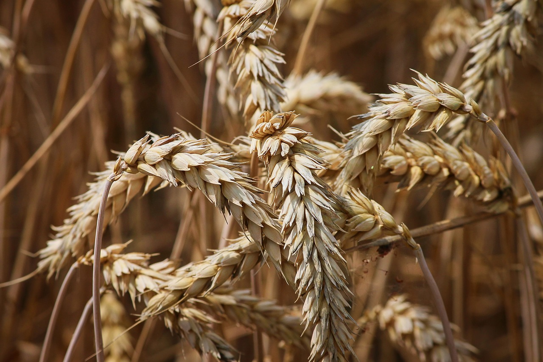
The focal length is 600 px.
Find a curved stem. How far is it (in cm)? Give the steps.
Position in the image: (438, 304)
Endpoints: (417, 244), (457, 361)
Size in pixels = √((457 - 417)² + (361 - 244)²) = 124 px
Real size ≈ 4.0 cm
Depth = focal length × real size / size in pixels = 600 × 4.0 / 124 = 19.4 cm
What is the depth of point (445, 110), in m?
0.182
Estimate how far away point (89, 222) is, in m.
0.204
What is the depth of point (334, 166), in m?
0.206
